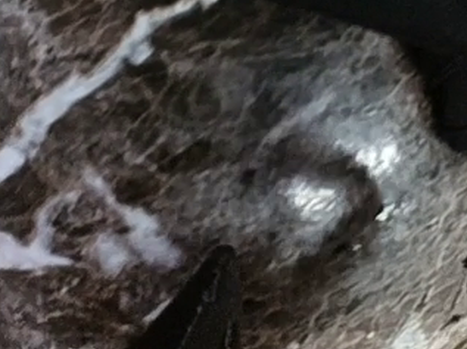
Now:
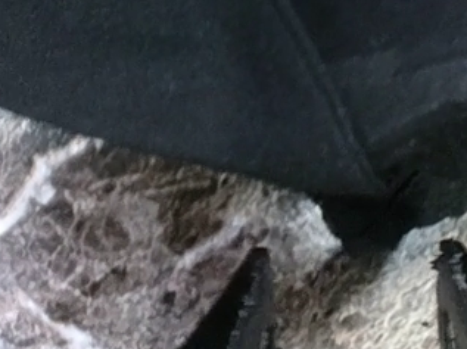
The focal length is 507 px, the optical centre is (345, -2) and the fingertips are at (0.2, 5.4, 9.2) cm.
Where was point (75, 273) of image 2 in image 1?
[156, 144]
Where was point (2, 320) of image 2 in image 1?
[59, 202]
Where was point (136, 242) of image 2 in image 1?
[226, 112]
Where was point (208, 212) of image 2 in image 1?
[299, 85]
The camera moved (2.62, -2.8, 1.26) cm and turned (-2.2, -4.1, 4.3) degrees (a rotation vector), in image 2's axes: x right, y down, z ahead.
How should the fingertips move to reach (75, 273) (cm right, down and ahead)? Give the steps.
Match in image 1: (156, 144)
Lens distortion: too large to triangulate
Depth ~ 8.2 cm
Right of the camera ~ -5.4 cm
Down from the camera ~ 5.5 cm
From the fingertips = (right, down, depth) - fingertips = (-5.4, 5.5, 8.2) - (0.2, 5.4, 9.2) = (-5.6, 0.1, -1.0) cm
If I closed now, would that point be between the fingertips? no
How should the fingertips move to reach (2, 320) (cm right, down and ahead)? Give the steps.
Match in image 1: (59, 202)
Lens distortion: too large to triangulate
Depth ~ 7.5 cm
Right of the camera ~ -7.3 cm
Down from the camera ~ 6.8 cm
From the fingertips = (right, down, depth) - fingertips = (-7.3, 6.8, 7.5) - (0.2, 5.4, 9.2) = (-7.5, 1.4, -1.7) cm
If I closed now, would that point be between the fingertips? no
